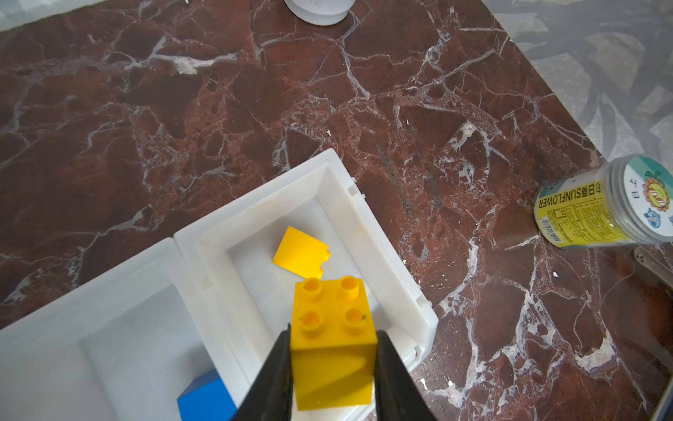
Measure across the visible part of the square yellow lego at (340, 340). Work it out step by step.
Actual size ≈ 3.1 cm
Opposite edges: (290, 346), (376, 337)
Apparent size = √((376 - 290)² + (346 - 337)²) = 86 px
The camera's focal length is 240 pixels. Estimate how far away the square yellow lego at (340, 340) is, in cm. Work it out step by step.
Depth = focal length · actual size / apparent size = 240 · 3.1 / 86 = 8.7 cm
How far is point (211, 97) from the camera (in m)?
0.253
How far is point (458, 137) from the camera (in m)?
0.307
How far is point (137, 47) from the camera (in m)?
0.249
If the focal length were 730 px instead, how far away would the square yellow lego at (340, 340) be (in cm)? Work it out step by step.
Depth = focal length · actual size / apparent size = 730 · 3.1 / 86 = 26.3 cm
